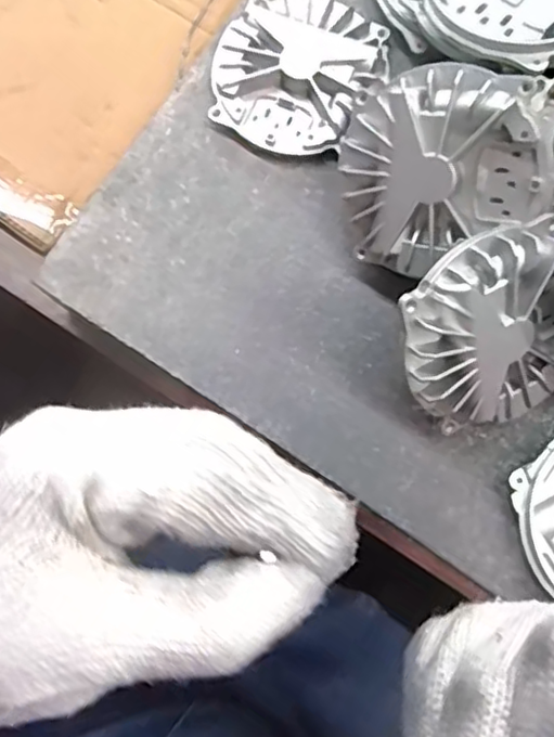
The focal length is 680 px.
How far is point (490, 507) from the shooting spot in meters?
0.387

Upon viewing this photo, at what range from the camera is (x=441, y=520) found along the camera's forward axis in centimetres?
38.4

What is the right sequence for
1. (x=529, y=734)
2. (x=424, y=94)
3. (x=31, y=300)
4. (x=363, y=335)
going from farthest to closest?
(x=31, y=300) > (x=363, y=335) > (x=424, y=94) > (x=529, y=734)

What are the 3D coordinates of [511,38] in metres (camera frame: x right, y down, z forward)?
(0.121, -0.171, 0.351)

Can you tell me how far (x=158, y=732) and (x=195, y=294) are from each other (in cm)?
28.8

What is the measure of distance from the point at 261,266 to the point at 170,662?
26.8cm

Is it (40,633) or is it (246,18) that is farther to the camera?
(246,18)

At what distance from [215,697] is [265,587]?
1.100 feet

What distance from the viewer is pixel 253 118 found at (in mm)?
426

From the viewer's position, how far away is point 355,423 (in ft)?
1.313

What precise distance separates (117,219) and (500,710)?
1.116ft

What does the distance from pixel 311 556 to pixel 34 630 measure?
83mm

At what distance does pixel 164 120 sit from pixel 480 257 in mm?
227

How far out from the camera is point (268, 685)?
491 millimetres

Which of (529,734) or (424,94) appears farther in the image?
(424,94)

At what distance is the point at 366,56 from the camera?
0.419 metres

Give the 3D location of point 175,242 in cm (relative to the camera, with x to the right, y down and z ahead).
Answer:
(-6.3, -7.9, 42.0)

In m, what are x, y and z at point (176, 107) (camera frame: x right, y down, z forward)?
(-0.065, -0.169, 0.437)

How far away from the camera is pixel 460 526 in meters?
0.382

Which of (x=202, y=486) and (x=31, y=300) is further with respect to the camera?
(x=31, y=300)

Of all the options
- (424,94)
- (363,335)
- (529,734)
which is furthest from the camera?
(363,335)

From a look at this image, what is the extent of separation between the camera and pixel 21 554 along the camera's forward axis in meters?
0.200

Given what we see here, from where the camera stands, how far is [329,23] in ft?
1.399
